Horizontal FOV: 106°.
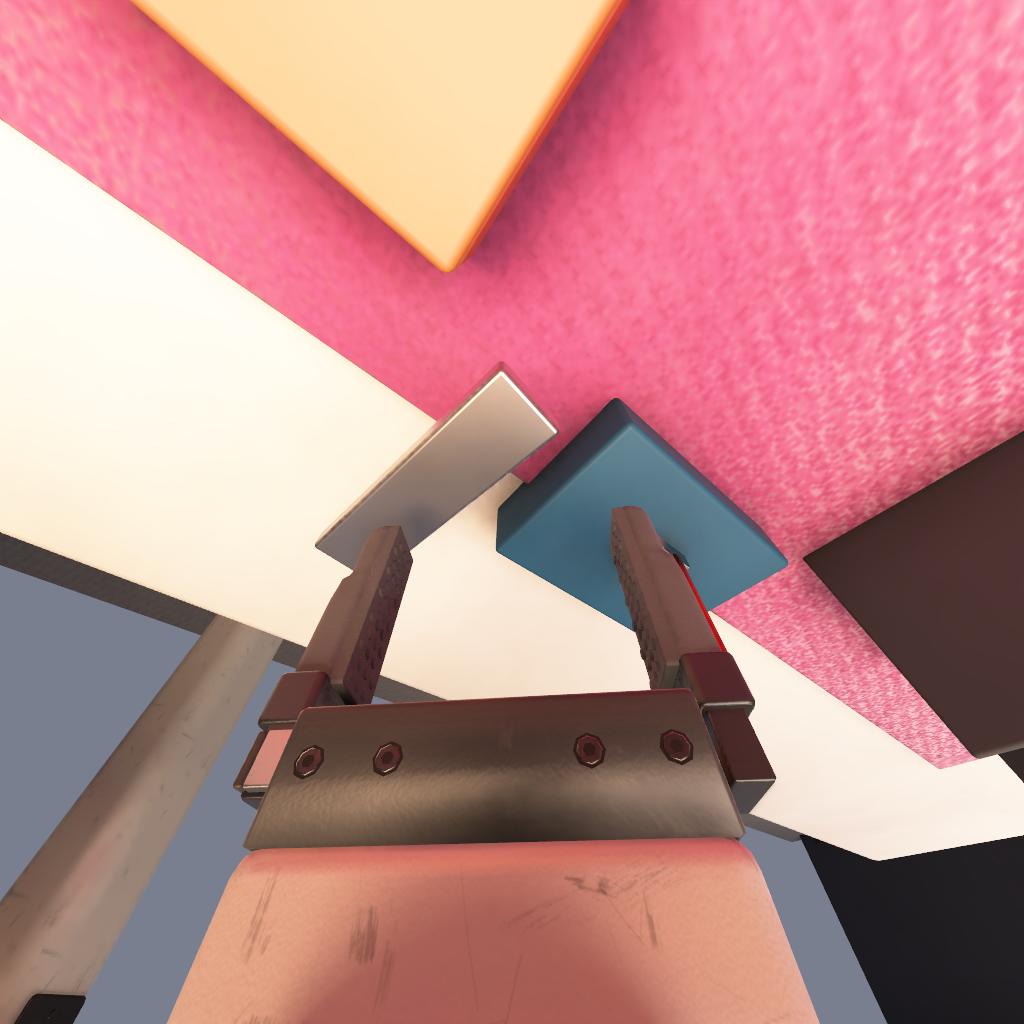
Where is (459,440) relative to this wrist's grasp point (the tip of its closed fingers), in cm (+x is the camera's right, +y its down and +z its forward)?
(-1.6, -3.2, 0.0)

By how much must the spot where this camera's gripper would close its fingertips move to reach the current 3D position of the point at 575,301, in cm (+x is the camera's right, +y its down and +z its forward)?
(2.9, -10.0, 3.7)

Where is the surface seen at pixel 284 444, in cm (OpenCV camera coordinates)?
(-13.0, -3.8, 21.8)

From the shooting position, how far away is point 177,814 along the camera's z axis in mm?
433

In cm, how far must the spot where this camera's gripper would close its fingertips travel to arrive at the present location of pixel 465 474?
2.8

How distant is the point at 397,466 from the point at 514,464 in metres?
0.042

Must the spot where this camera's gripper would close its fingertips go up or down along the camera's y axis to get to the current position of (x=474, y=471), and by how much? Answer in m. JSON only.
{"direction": "up", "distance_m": 0.022}

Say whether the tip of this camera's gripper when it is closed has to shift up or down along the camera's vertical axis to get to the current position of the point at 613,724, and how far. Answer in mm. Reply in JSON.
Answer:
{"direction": "down", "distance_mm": 26}

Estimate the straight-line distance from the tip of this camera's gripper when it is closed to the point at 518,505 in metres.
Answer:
0.090

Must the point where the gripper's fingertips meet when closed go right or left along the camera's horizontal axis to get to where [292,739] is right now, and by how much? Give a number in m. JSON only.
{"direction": "left", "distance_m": 0.035}

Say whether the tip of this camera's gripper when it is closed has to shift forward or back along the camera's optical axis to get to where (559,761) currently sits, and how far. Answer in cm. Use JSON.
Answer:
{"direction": "back", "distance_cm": 7.3}

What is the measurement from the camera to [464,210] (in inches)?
3.86

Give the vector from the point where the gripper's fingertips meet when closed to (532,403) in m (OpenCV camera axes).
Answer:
(0.008, -0.043, -0.007)

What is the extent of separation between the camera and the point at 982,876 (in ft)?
8.185

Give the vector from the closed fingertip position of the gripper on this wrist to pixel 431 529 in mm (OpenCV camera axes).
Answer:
(-31, -1, 24)

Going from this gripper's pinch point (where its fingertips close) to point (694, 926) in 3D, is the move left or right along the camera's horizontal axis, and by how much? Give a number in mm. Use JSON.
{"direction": "right", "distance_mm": 22}

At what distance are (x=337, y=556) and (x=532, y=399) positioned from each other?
0.349 feet

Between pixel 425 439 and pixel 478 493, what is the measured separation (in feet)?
0.091

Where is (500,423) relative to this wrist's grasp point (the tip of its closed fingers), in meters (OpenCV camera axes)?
(-0.002, -0.037, -0.003)

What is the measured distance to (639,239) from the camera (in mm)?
154
